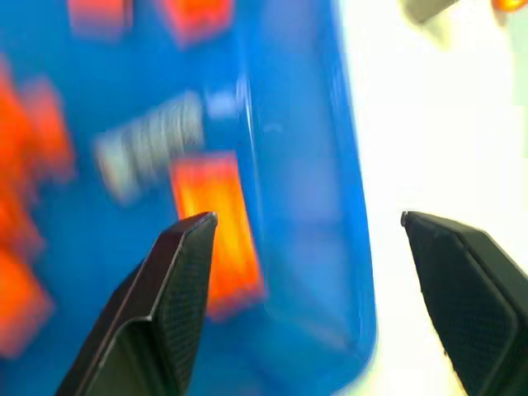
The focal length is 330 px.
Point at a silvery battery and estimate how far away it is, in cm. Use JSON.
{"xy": [134, 153], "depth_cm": 13.6}
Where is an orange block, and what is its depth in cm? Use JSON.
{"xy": [206, 183], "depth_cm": 15.3}
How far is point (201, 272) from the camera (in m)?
0.083
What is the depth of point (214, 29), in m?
0.168
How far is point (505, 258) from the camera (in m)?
0.066
